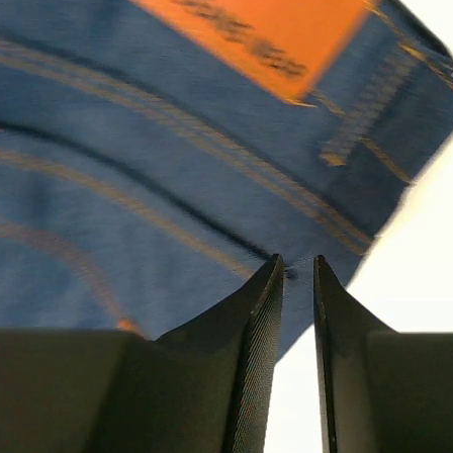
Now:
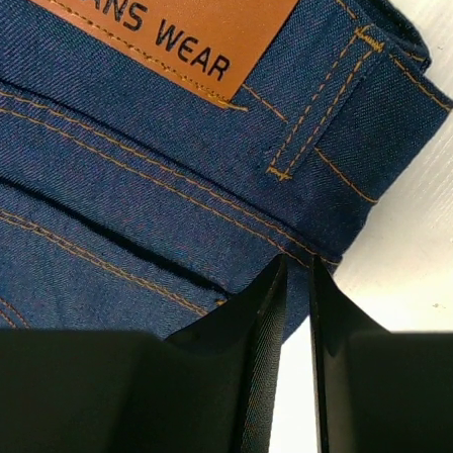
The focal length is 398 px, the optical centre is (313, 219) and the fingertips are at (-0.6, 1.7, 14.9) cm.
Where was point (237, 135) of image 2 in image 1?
[304, 127]
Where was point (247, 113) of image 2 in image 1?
[314, 109]
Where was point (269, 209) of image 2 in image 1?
[323, 190]
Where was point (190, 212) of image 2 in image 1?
[258, 191]
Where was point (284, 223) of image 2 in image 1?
[334, 203]
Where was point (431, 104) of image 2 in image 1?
out of view
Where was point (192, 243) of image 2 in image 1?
[256, 218]
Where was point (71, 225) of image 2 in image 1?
[159, 200]
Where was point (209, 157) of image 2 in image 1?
[280, 144]
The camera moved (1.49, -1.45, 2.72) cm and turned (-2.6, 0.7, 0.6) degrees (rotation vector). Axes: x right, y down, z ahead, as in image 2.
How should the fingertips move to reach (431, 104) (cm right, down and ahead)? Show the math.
In image 1: out of view, so can't triangulate
Depth by eye ≈ 13.5 cm
Right of the camera = (x - centre x) × depth / focal length = (431 - 313) × 13.5 / 398 = 4.0 cm
Down from the camera = (y - centre y) × depth / focal length = (104 - 219) × 13.5 / 398 = -3.9 cm
From the fingertips = (right, down, depth) - fingertips = (4.0, -3.9, 13.5) - (-0.6, 1.7, 14.9) = (4.6, -5.6, -1.4) cm
Would closing now pinch that exact spot? no
